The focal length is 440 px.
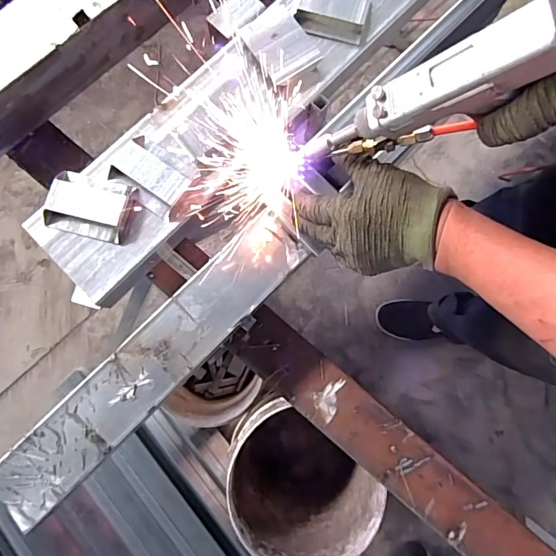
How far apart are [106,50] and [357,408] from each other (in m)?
0.612

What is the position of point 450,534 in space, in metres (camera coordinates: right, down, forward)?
(0.219, 0.321, 0.598)

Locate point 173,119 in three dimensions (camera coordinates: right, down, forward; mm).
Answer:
(-141, -216, 573)

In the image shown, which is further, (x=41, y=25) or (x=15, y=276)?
(x=15, y=276)

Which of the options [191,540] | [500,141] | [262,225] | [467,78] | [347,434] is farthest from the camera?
[191,540]

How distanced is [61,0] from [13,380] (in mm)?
1020

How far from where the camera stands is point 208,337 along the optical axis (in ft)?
1.695

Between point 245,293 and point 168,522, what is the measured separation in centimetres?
88.1

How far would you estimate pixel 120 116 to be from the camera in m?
1.298

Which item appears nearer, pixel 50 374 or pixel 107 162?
pixel 107 162

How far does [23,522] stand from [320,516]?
2.411ft

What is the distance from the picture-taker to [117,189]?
1.813ft

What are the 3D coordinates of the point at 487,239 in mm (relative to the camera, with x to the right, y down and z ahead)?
(166, -32, 351)

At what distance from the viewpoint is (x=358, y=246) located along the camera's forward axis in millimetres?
396

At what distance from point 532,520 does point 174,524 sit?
91.8 cm

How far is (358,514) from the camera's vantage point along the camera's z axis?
0.948 meters

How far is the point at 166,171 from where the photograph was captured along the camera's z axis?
543 mm

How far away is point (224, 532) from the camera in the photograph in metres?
1.183

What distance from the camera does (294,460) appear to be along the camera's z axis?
3.969 feet

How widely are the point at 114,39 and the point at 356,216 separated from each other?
1.545 feet

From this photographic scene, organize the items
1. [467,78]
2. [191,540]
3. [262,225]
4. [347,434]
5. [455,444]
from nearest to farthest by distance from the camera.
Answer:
[467,78], [262,225], [347,434], [191,540], [455,444]

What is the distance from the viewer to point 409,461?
605mm
